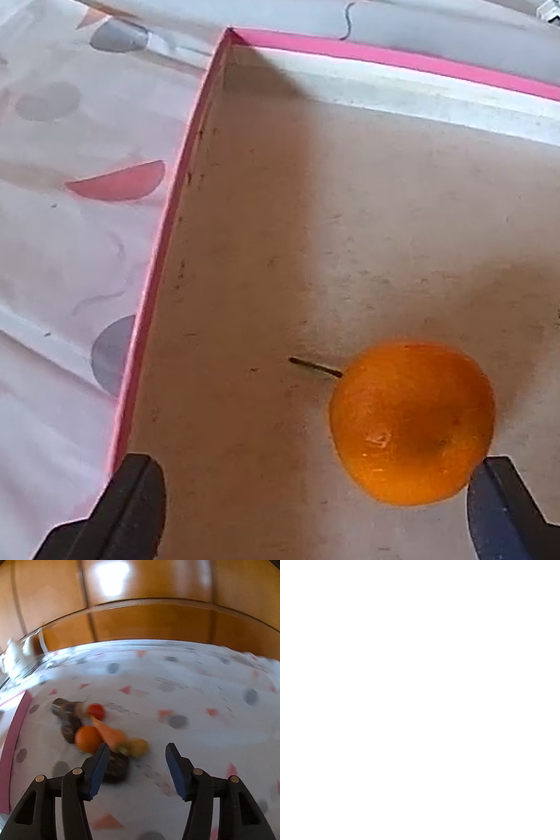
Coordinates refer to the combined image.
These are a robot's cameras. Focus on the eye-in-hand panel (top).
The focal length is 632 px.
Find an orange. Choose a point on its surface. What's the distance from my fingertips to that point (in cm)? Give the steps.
Where the fingertips would meet: at (313, 463), depth ~ 13.1 cm
Orange: at (412, 422), depth ~ 13.9 cm
Forward = object depth - fingertip depth = 13.9 - 13.1 = 0.8 cm
Right of the fingertips ~ 2.2 cm
Down from the fingertips ~ -0.7 cm
Distance = sqrt(forward**2 + right**2 + down**2) = sqrt(0.8**2 + 2.2**2 + (-0.7)**2) = 2.4 cm
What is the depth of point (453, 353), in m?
0.15
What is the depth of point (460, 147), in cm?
27.2
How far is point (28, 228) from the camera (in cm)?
20.2
